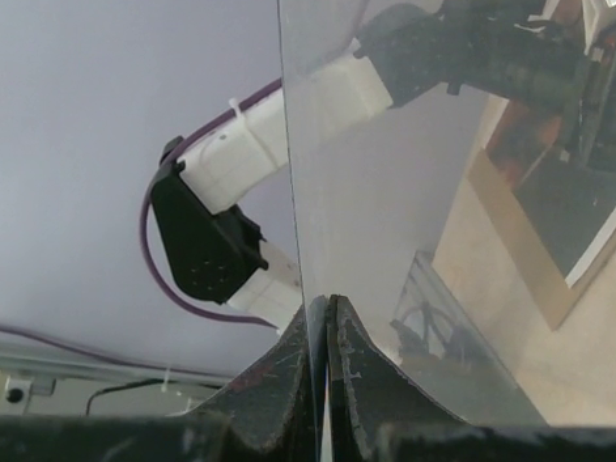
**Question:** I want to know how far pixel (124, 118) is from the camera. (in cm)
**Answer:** Roughly 79.6 centimetres

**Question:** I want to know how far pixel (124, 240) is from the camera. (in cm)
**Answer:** Roughly 86.4 centimetres

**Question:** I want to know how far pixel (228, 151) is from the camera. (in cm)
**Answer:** Roughly 46.3 centimetres

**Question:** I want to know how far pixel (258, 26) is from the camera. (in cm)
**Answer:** Roughly 77.0 centimetres

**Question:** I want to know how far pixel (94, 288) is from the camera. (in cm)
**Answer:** Roughly 88.7 centimetres

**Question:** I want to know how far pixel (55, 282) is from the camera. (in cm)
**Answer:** Roughly 87.5 centimetres

